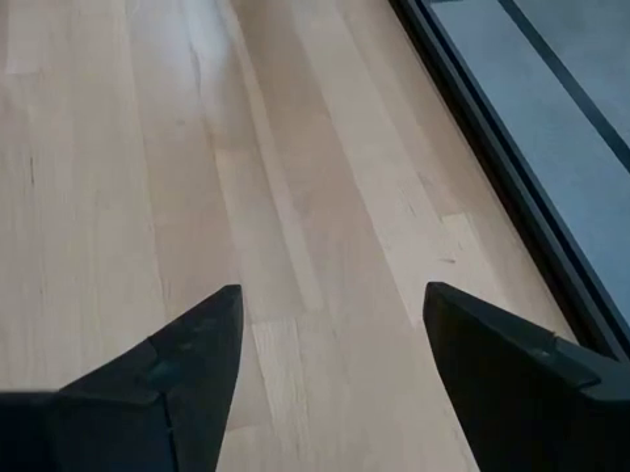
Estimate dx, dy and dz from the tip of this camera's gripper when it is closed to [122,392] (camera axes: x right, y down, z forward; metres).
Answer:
(-0.030, 0.003, -0.053)

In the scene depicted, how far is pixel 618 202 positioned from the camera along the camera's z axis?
57.87 inches

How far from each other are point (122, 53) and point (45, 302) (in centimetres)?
21.2

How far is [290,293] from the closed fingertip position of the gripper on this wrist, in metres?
0.156

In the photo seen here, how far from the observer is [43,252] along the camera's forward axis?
0.254 m

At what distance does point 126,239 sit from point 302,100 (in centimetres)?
17.1

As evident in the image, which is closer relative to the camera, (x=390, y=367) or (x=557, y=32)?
(x=390, y=367)

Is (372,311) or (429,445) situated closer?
(429,445)

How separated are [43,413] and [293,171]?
0.278 meters

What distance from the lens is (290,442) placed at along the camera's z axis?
22.6 centimetres

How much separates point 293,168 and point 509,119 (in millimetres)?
1498

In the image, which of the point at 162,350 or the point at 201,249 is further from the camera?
the point at 201,249

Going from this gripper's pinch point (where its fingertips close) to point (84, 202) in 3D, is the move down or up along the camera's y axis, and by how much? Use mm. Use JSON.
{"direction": "up", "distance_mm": 41}

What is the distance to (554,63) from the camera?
1756 mm

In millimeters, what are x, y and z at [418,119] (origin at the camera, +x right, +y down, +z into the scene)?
(81, -92, 344)

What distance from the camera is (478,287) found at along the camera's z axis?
0.283 m

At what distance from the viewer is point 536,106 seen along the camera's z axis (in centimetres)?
162.4

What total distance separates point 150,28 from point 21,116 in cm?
13.0

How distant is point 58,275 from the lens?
24.8 cm

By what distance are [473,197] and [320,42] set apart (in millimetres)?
186

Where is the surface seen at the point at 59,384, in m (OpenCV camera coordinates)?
(-0.138, 0.080, 0.222)

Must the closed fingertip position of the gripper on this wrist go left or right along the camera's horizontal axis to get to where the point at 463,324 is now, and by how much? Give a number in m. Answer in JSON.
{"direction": "right", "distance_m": 0.026}

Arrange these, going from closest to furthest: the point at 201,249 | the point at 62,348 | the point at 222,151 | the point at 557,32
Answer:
the point at 62,348
the point at 201,249
the point at 222,151
the point at 557,32

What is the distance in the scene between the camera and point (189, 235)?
0.272 m

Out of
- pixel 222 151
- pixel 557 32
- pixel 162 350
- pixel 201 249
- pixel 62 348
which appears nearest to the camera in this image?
pixel 162 350

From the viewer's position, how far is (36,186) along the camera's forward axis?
0.896 feet

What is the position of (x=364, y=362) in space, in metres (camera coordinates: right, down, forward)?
(0.028, 0.073, 0.250)
